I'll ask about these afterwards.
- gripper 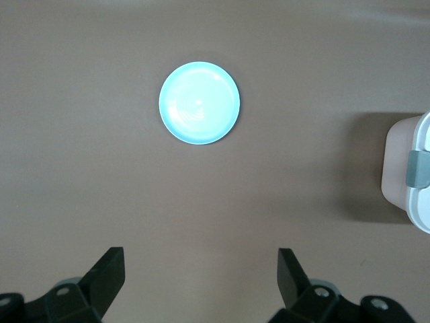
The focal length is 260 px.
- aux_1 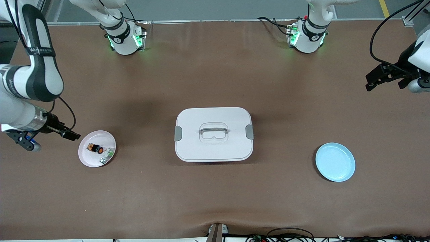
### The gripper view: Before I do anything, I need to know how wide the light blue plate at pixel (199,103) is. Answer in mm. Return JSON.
{"result_mm": 187}

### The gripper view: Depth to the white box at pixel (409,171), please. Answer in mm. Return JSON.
{"result_mm": 456}

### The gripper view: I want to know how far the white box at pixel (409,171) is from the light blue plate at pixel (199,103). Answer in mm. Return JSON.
{"result_mm": 437}

